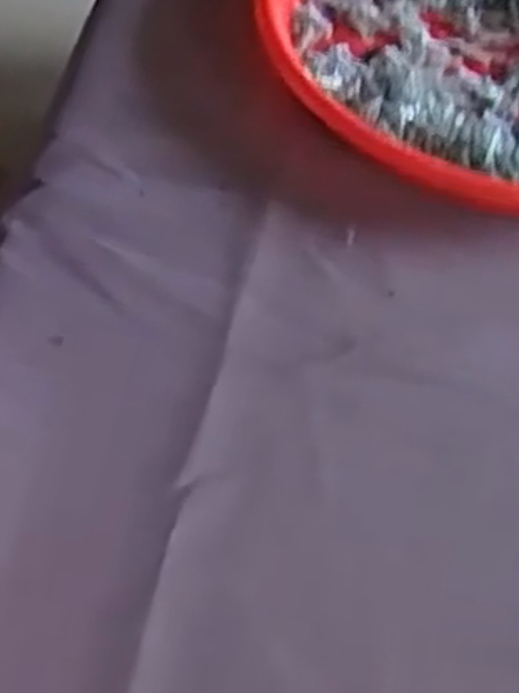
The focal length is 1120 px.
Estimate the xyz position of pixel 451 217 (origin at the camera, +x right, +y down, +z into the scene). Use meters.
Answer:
(0.079, -0.053, 0.456)

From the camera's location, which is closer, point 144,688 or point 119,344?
point 144,688

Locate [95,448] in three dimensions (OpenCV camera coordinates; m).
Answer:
(-0.054, 0.033, 0.374)

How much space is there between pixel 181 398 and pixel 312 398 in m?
0.047

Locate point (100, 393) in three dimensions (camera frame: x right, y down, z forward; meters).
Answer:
(-0.055, 0.016, 0.388)

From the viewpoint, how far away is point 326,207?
0.454m

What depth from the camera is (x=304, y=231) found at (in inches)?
17.65

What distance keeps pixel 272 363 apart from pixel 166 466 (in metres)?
0.060

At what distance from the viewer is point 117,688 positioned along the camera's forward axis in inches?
12.95

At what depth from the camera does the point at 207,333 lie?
41.2 cm

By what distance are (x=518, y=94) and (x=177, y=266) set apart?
0.178 metres

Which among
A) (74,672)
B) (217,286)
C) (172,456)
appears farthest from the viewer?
(217,286)

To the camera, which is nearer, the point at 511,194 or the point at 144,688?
the point at 144,688

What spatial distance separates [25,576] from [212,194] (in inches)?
7.11

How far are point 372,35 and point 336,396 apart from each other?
0.201 m

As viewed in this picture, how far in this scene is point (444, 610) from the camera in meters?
0.353

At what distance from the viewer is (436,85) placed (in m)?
0.487

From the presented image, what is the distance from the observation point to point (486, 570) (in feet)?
1.182

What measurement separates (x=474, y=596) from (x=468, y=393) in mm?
77

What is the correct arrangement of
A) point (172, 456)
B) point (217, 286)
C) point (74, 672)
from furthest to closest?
point (217, 286)
point (172, 456)
point (74, 672)

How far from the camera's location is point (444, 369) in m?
0.408

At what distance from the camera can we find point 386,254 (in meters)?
0.445
